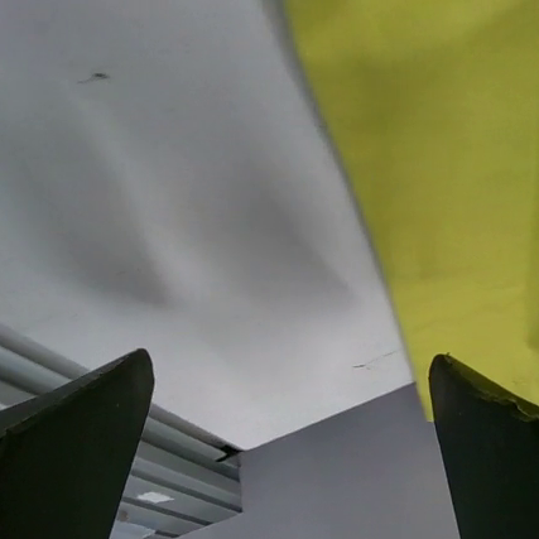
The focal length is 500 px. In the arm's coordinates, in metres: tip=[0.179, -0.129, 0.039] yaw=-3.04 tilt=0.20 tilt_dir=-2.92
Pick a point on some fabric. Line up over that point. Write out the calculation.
Fabric: at (525, 140)
Spot straight below the gripper: (276, 293)
Error right in the image ≈ 0.071 m
Error up in the image ≈ 0.052 m
Image right, in the arm's axes = (cos(yaw), sin(yaw)) = (cos(-3.04), sin(-3.04)) = (-0.995, -0.101)
Image up, in the arm's axes = (-sin(yaw), cos(yaw)) = (0.101, -0.995)
Move = error right × image right + error up × image up = 0.071 × (-0.995, -0.101) + 0.052 × (0.101, -0.995) = (-0.065, -0.059) m
New position = tip + move = (0.179, -0.129) + (-0.065, -0.059) = (0.114, -0.188) m
Length of the move = √((-0.065)² + (-0.059)²) = 0.088 m
Lined up to begin with (within 0.02 m)? 0.088 ≥ 0.02, so no
